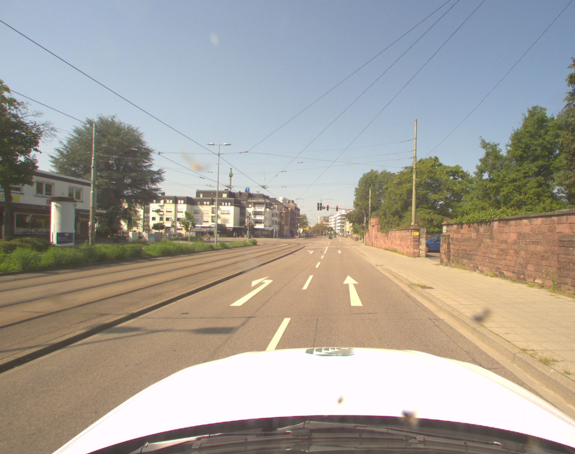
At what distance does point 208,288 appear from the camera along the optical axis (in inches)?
375

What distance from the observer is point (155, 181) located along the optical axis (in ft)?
168

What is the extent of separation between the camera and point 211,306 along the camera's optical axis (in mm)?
6970

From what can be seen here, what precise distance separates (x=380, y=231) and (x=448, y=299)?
2301cm

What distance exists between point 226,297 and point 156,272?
230 inches

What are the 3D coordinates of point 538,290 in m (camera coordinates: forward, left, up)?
(6.64, -6.36, -1.60)

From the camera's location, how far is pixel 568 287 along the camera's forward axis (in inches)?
232

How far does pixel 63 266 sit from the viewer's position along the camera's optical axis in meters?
12.9

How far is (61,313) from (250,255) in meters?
16.3

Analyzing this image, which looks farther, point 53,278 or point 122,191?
point 122,191

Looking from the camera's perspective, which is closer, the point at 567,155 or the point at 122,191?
the point at 567,155

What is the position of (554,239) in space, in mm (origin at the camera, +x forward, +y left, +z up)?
(6513, -6673, -309)

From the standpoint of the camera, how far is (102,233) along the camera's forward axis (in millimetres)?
45633

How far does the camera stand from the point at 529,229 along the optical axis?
7.46 meters

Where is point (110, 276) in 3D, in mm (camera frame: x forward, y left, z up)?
(11455, 6215, -1773)

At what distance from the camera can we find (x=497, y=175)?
3114 cm

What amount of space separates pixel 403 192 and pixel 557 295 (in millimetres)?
34714

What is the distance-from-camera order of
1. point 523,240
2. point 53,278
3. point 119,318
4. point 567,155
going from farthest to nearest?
1. point 567,155
2. point 53,278
3. point 523,240
4. point 119,318

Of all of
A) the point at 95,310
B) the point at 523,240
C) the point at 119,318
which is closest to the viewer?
the point at 119,318

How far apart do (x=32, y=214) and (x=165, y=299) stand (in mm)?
33688

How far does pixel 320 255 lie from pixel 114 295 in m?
17.6

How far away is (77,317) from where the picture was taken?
20.0 feet

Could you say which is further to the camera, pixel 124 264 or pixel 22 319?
pixel 124 264
